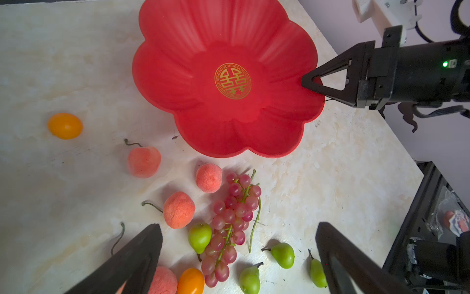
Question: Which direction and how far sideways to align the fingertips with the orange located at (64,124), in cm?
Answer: Roughly 22 centimeters left for the orange located at (64,124).

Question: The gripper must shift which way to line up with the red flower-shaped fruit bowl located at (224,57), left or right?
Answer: It's left for the red flower-shaped fruit bowl located at (224,57).

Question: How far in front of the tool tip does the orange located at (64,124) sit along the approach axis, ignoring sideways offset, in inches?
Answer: Estimated 5 inches.

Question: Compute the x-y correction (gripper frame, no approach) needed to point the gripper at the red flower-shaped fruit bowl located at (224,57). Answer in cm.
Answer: To center the red flower-shaped fruit bowl located at (224,57) on the tool axis, the gripper moves 2 centimeters left and 8 centimeters up.

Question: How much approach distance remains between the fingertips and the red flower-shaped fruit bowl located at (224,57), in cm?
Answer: 23 centimeters from the fingertips.

